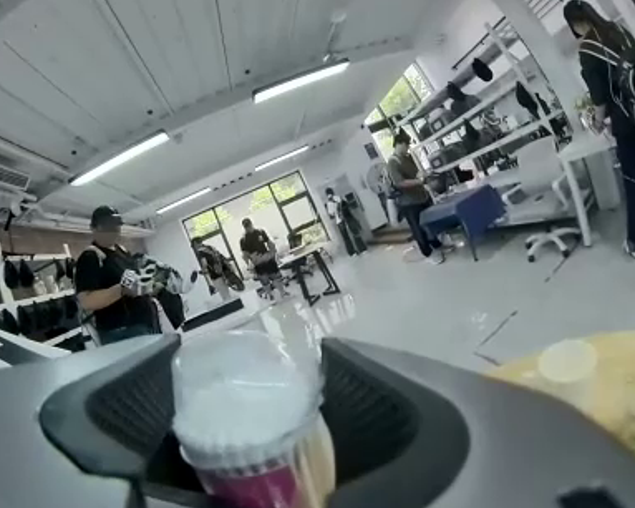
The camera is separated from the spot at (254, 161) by 174.0 in.
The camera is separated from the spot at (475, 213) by 98.7 in.
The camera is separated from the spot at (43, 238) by 83.0 in.
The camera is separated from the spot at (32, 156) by 51.0 in.
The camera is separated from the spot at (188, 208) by 170.4 in.
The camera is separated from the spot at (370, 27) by 92.6 in.
